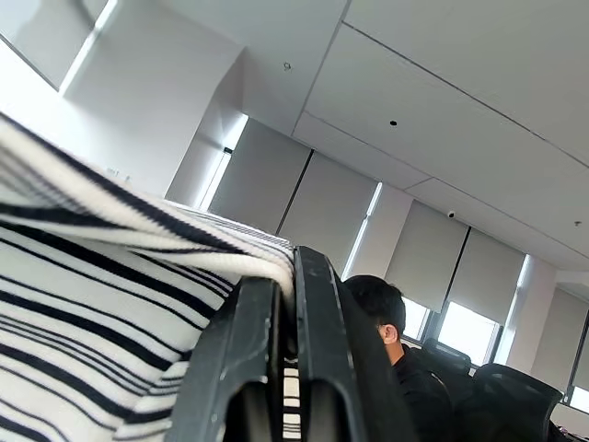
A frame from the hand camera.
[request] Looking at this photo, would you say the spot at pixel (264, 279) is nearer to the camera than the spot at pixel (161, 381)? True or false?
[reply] True.
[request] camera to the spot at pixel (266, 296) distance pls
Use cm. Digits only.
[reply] 6.7
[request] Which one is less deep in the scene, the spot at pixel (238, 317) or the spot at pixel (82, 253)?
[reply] spot at pixel (238, 317)
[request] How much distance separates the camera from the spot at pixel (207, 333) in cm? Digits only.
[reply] 6.4
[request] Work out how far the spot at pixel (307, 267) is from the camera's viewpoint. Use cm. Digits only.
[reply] 7.5
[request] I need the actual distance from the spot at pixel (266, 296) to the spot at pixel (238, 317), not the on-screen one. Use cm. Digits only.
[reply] 0.8
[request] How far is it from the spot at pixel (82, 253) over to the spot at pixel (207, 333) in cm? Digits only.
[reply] 5.6
